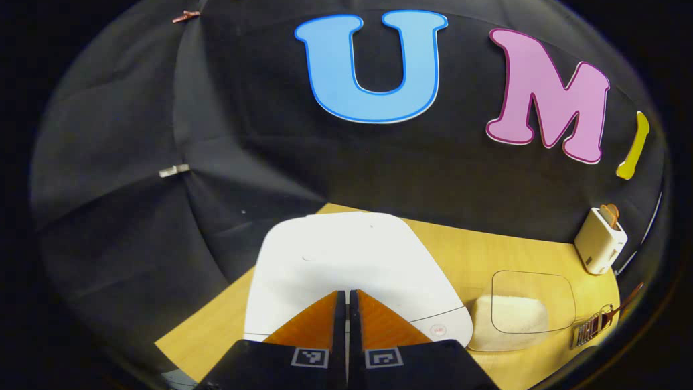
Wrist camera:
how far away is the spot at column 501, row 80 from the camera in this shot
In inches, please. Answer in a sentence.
I'd estimate 11.2 inches.

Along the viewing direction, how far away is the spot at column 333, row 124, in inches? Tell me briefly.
Looks like 19.4 inches.

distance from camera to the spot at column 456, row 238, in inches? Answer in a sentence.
The spot at column 456, row 238 sits about 21.5 inches away.

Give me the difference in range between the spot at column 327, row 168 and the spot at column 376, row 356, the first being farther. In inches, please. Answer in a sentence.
The spot at column 327, row 168 is farther by 21.1 inches.

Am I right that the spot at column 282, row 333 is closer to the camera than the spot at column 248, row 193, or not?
yes

